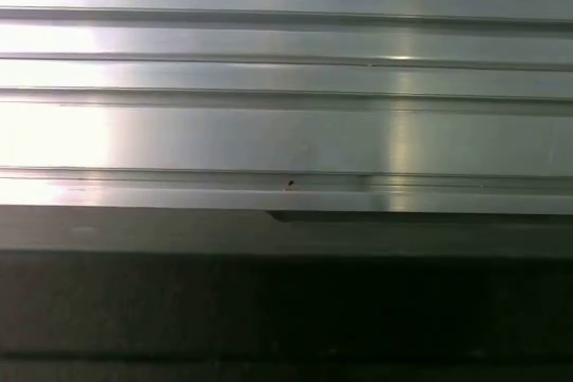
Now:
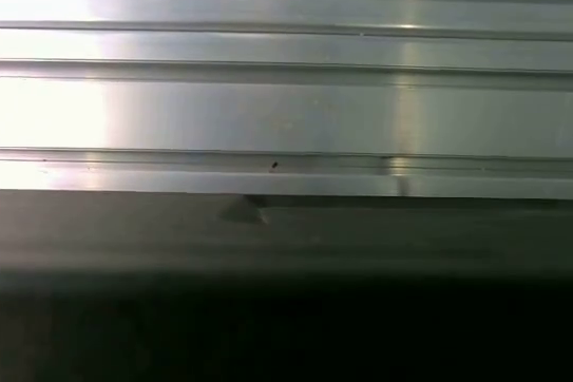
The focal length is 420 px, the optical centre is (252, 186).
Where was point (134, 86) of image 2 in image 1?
[142, 111]
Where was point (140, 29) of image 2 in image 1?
[147, 59]
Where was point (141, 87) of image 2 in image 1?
[148, 115]
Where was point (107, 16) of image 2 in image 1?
[116, 47]
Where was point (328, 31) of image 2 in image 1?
[330, 63]
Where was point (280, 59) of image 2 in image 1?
[283, 90]
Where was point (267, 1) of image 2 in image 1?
[271, 34]
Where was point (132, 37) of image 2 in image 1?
[140, 67]
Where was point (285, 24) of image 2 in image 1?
[289, 57]
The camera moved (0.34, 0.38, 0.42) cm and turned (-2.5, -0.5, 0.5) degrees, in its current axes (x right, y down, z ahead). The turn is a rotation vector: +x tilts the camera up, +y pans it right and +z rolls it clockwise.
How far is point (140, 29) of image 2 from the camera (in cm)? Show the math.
In image 1: (147, 59)
Lens distortion: small
Corrected for the turn = (147, 59) rotated by (2.5, 0.5, -0.5) degrees = (148, 40)
Disparity in y = 40 - 29 = 11 px
Pixels from centre = 40 - 186 = -146 px
Depth = (focal length * move down - pixels from centre * move ahead) / disparity = (420 * 0.38 - (-146) * 0.42) / 11 = (159.6 - (-61.32)) / 11 = 220.92 / 11 = 20.1 cm
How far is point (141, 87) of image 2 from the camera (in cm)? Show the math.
In image 1: (148, 115)
Lens distortion: small
Corrected for the turn = (148, 115) rotated by (2.5, 0.5, -0.5) degrees = (150, 97)
Disparity in y = 97 - 87 = 10 px
Pixels from centre = 97 - 186 = -89 px
Depth = (focal length * move down - pixels from centre * move ahead) / disparity = (420 * 0.38 - (-89) * 0.42) / 10 = (159.6 - (-37.38)) / 10 = 196.98 / 10 = 19.7 cm
